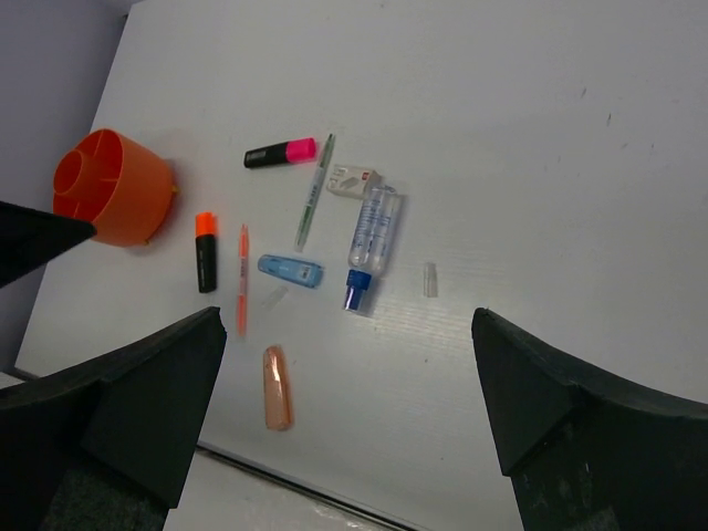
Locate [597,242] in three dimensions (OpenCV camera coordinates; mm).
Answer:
(192, -16, 353)

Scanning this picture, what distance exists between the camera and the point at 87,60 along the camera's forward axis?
82.7 cm

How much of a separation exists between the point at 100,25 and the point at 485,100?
81.7 centimetres

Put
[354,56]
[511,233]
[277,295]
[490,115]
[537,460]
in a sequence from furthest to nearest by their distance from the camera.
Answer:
[354,56] → [277,295] → [490,115] → [511,233] → [537,460]

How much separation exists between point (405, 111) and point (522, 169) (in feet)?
0.492

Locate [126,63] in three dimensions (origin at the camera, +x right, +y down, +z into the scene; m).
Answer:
(-0.433, -0.363, 0.784)

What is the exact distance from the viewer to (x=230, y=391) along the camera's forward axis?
0.491 metres

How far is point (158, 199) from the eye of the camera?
1.917 ft

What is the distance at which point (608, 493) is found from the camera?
0.068 meters

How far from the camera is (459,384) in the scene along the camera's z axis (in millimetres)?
377

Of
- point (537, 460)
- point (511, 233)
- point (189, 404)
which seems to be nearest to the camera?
point (537, 460)

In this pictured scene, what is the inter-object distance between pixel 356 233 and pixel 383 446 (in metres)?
0.202

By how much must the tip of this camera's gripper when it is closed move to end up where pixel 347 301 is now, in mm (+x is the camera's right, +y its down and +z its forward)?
(-10, 19, 276)

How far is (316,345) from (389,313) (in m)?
0.088

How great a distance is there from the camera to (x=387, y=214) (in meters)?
0.432

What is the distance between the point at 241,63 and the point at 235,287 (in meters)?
0.336

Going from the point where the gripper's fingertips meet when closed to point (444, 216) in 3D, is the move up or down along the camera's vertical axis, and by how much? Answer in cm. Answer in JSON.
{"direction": "up", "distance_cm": 6.4}

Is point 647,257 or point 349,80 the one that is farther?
point 349,80

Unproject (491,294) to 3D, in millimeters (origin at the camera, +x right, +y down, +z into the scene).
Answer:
(113, 29, 383)

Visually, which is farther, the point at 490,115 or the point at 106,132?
the point at 106,132

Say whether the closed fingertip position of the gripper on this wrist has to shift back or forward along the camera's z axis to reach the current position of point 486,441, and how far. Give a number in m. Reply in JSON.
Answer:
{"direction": "forward", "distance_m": 0.207}

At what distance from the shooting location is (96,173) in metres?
0.550

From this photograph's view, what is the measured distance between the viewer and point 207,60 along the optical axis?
2.199 feet

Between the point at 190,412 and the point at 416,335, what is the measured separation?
30.3 cm

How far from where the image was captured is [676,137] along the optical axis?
0.345 m

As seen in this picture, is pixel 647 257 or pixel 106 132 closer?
pixel 647 257

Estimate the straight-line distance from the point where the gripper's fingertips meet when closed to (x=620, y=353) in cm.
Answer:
27.3
